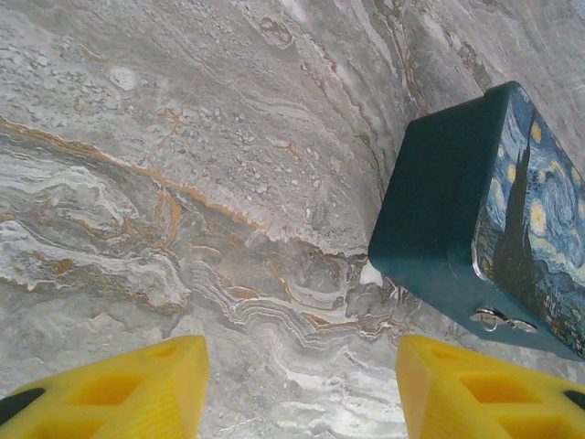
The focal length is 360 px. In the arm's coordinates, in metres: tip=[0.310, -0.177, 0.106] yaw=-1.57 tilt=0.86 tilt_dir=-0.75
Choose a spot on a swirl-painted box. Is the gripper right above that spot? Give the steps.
Swirl-painted box: at (480, 229)
Going straight down, the gripper lands at: (175, 315)
Gap right in the picture: about 0.125 m
Gap up in the picture: about 0.040 m
Picture right, in the arm's axes = (cos(yaw), sin(yaw)) = (cos(-1.57), sin(-1.57)) = (0.001, -1.000)
Picture up, in the arm's axes = (-sin(yaw), cos(yaw)) = (1.000, 0.001)
Move = gap right * picture right + gap up * picture up = 0.125 * (0.001, -1.000) + 0.040 * (1.000, 0.001) = (0.040, -0.125) m
Goal = tip + move = (0.310, -0.177) + (0.040, -0.125) = (0.350, -0.302) m
Length of the move = sqrt(0.040^2 + (-0.125)^2) = 0.131 m
Lined up (within 0.02 m)? 0.131 >= 0.02, so no
